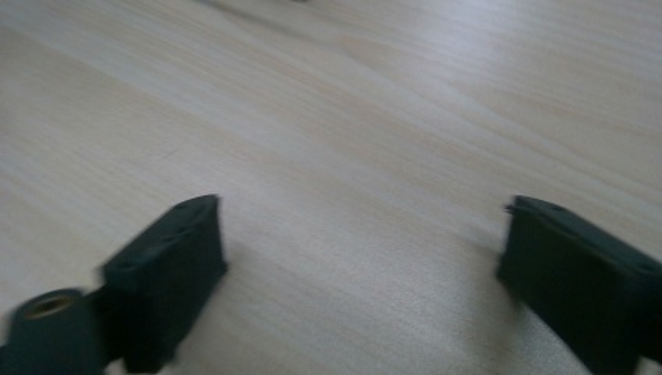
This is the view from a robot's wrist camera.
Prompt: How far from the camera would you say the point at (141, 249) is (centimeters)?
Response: Maybe 6 centimeters.

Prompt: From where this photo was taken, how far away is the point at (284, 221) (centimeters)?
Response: About 11 centimeters from the camera.

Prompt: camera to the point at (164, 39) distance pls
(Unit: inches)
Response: Approximately 6 inches.

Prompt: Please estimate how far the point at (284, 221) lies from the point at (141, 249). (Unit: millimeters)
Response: It comes to 51 millimeters.

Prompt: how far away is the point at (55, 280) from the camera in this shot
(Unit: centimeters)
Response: Its depth is about 10 centimeters.

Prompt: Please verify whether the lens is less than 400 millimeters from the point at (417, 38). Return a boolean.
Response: True

